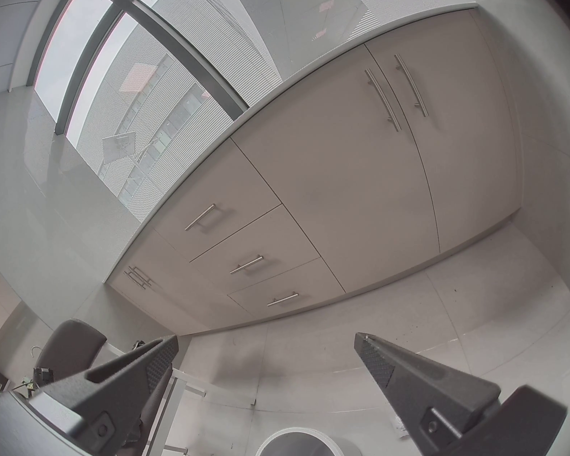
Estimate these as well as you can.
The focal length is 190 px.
Operator: distance from camera to the spot at pixel (x=119, y=333)? [cm]
Robot: The distance from the camera to the spot at pixel (x=119, y=333) is 76.4 cm.
Operator: distance from camera to the spot at pixel (x=422, y=325)? [cm]
Robot: The distance from the camera to the spot at pixel (x=422, y=325) is 51.4 cm.
Operator: distance from camera to the spot at pixel (x=98, y=227)? [cm]
Robot: The distance from the camera to the spot at pixel (x=98, y=227) is 92.2 cm.
Operator: distance from camera to the spot at pixel (x=264, y=379)? [cm]
Robot: The distance from the camera to the spot at pixel (x=264, y=379) is 66.7 cm.
